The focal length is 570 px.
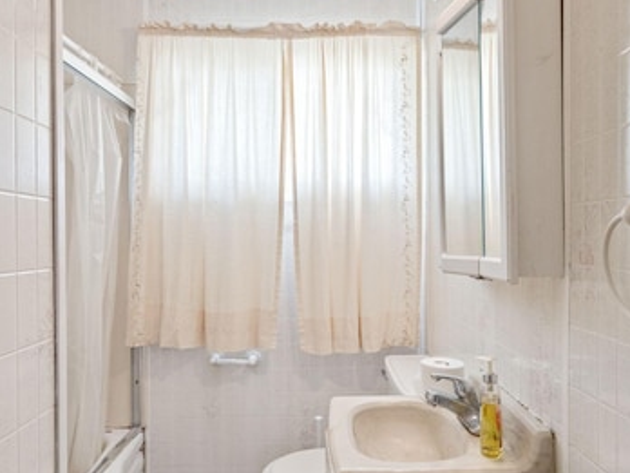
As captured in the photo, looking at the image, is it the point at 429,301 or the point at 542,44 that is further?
the point at 429,301

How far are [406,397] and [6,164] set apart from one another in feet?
4.30

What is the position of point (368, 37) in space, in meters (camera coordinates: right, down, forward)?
(0.24, -0.88, 2.51)

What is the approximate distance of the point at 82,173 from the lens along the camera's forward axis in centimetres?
206

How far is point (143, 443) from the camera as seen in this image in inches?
101

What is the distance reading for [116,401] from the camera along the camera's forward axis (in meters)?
2.52

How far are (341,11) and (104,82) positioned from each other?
43.2 inches

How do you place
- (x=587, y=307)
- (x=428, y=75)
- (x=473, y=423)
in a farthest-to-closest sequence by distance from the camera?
(x=428, y=75)
(x=473, y=423)
(x=587, y=307)

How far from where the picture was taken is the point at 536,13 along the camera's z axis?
1158 mm

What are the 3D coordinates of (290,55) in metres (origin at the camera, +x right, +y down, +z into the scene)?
(-0.10, -0.80, 2.53)

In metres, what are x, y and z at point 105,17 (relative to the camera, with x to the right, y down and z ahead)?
(-0.93, -0.98, 2.59)

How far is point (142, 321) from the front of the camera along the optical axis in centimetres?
248

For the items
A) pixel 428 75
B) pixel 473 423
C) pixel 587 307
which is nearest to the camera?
pixel 587 307

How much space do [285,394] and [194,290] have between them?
24.7 inches

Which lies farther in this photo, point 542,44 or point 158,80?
point 158,80

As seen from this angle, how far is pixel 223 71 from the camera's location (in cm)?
251

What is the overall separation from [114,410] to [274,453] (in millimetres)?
730

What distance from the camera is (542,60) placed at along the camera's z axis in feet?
3.82

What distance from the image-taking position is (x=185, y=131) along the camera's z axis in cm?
250

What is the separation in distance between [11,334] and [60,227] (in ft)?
0.88

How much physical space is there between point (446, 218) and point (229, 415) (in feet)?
4.74

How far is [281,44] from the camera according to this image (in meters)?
2.52
